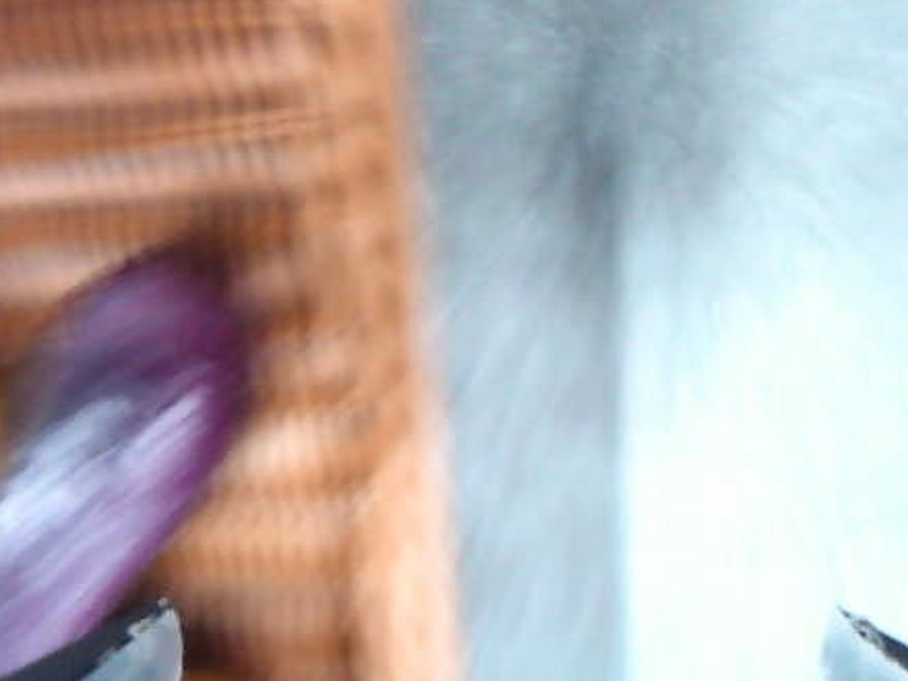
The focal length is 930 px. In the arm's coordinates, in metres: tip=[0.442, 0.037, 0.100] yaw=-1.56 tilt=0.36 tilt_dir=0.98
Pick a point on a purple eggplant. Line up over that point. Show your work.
Purple eggplant: pixel (129, 398)
Where the gripper would land: (624, 508)
Error right in the picture ≈ -0.079 m
Error up in the picture ≈ 0.028 m
Picture right, in the arm's axes = (cos(yaw), sin(yaw)) = (cos(-1.56), sin(-1.56)) = (0.011, -1.000)
Picture up, in the arm's axes = (-sin(yaw), cos(yaw)) = (1.000, 0.011)
Move = error right * picture right + error up * picture up = -0.079 * (0.011, -1.000) + 0.028 * (1.000, 0.011) = (0.027, 0.079) m
Target = tip + move = (0.442, 0.037) + (0.027, 0.079) = (0.469, 0.116) m
Length of the move = sqrt(0.027^2 + 0.079^2) = 0.083 m
Lined up before moving (within 0.02 m)? 0.083 >= 0.02, so no
